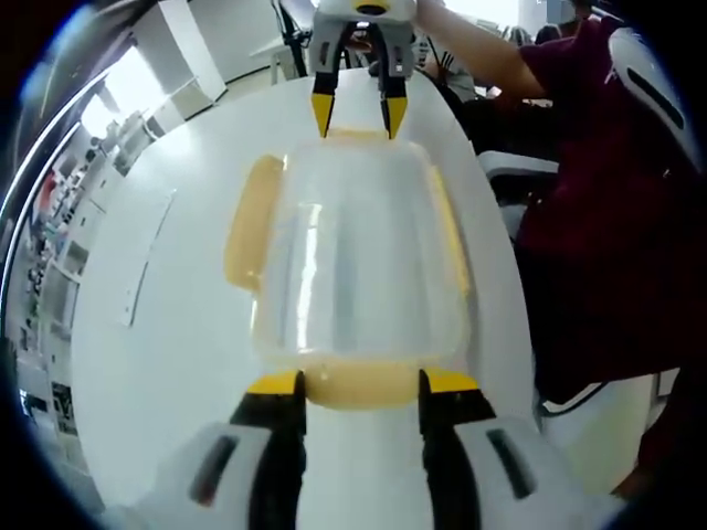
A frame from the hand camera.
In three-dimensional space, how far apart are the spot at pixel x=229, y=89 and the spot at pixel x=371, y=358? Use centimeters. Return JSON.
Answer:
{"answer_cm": 494.3}
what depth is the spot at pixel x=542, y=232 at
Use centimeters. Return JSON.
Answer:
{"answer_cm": 28.5}
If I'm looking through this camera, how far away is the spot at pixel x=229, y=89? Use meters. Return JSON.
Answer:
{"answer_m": 2.922}
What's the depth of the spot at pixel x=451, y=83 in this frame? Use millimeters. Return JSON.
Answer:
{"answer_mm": 744}
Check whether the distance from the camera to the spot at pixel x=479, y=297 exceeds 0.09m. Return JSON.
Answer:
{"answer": true}
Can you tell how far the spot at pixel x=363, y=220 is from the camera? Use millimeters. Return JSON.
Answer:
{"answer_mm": 242}
